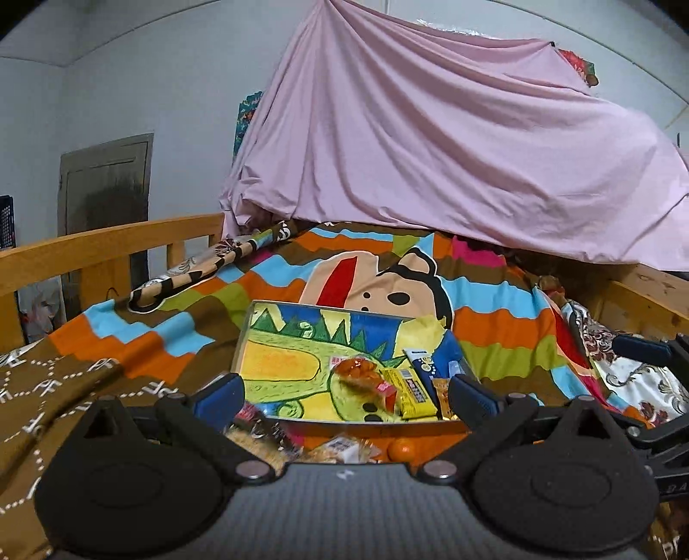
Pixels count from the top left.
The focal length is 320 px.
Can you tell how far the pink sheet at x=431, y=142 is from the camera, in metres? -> 0.79 m.
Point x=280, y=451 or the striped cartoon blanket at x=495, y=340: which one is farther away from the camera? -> The striped cartoon blanket at x=495, y=340.
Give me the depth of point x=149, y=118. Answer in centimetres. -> 111 cm.
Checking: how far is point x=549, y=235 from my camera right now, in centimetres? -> 67 cm.
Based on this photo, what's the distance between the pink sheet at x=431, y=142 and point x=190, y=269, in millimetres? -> 690 mm.
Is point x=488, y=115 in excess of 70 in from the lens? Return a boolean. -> False
